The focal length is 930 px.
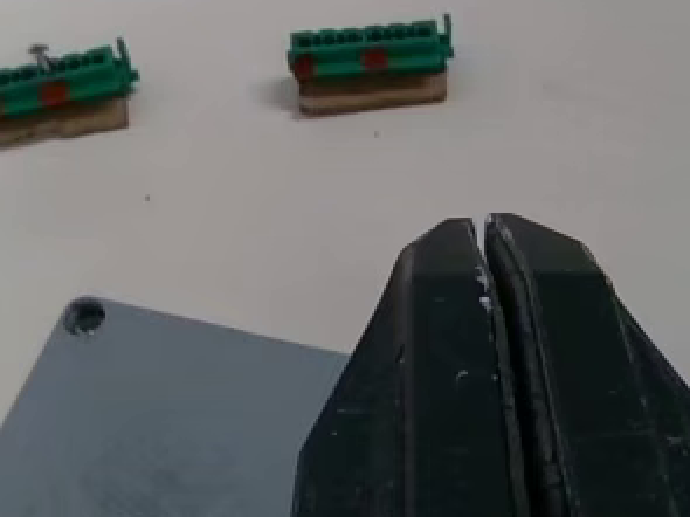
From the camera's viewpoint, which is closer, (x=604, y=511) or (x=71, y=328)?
(x=604, y=511)

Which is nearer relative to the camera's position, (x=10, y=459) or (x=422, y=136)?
(x=10, y=459)

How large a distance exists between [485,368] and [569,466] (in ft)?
0.03

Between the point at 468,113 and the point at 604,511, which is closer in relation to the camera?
the point at 604,511

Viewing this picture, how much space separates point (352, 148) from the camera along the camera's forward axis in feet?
0.84

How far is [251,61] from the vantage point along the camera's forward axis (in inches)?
10.93

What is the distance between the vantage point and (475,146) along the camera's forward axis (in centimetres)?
25.2

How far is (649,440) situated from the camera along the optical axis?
6.3cm

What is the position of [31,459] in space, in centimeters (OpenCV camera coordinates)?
(-5.2, 3.3, 15.8)

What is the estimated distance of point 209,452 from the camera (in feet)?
0.51

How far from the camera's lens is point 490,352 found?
7.0 centimetres

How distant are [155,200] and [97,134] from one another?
0.106ft

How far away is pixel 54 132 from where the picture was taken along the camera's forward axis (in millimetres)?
267

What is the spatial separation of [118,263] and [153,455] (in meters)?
0.10

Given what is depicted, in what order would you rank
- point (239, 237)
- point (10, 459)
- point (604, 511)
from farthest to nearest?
point (239, 237) > point (10, 459) > point (604, 511)

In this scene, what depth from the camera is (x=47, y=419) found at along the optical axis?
0.16 metres

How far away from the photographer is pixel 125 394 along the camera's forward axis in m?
0.16

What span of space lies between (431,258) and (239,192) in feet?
0.58

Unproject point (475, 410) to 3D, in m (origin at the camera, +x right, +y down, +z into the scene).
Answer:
(0.009, 0.011, 0.066)

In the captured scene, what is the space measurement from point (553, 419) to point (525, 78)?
213 mm

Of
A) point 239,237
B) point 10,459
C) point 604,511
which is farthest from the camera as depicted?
point 239,237

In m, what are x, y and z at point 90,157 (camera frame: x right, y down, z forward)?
(-0.073, -0.029, 0.263)
